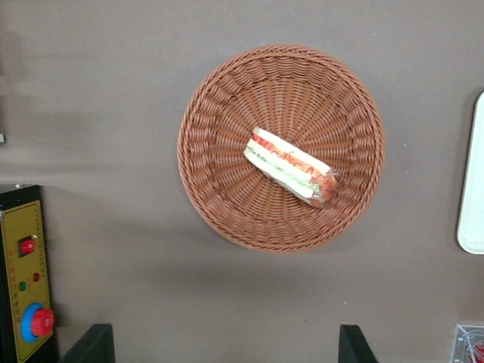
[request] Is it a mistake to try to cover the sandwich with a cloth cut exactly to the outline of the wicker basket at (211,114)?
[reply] no
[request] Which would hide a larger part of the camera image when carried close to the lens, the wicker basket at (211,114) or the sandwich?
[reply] the wicker basket
